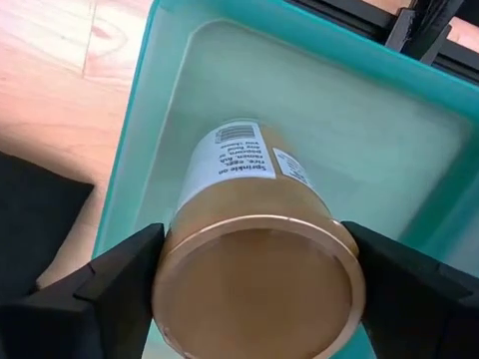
Query: Sorting the image centre and the teal tray near [379, 131] by x ascending, which comes first, the object or the centre?
Result: the centre
Query: Which side of centre, left or right, is the only one the part of the teal tray near [379, 131] is present in?
Result: right
